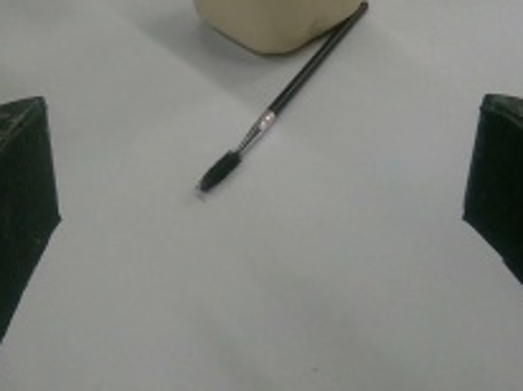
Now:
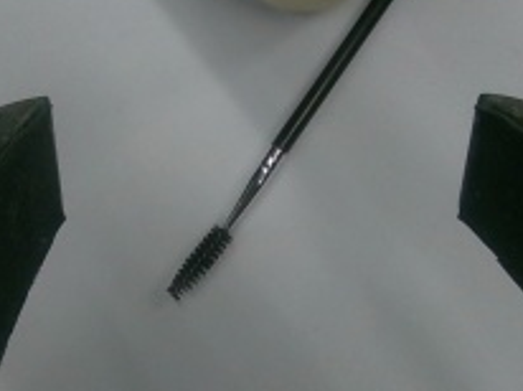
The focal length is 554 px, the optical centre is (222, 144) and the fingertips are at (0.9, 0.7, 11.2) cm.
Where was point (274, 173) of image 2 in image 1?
[268, 131]
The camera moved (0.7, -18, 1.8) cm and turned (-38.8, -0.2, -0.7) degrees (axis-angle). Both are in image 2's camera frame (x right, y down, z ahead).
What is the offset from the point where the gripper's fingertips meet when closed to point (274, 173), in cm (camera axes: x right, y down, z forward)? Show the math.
Match in image 1: (268, 131)
Lens distortion: small
Without the rotation = (268, 131) rotated by (38.8, 0.2, 0.7) degrees = (288, -322)
Disparity in y = -322 - 173 = -495 px
Pixels from centre = -322 - 144 = -466 px
Depth = (focal length * move down - pixels from centre * move ahead) / disparity = (554 * (-18) - (-466) * 1.8) / (-495) = (-9972 - (-838.8)) / (-495) = -9133.2 / (-495) = 18.5 cm
Right of the camera = (x - centre x) * depth / focal length = (274 - 222) * 18.5 / 554 = 1.7 cm
Down from the camera = (y - centre y) * depth / focal length = (173 - 144) * 18.5 / 554 = 1.0 cm
Offset = (right, down, depth) - fingertips = (1.7, 1.0, 18.5) - (0.9, 0.7, 11.2) = (0.8, 0.3, 7.3) cm
Is that point where the fingertips would close? no
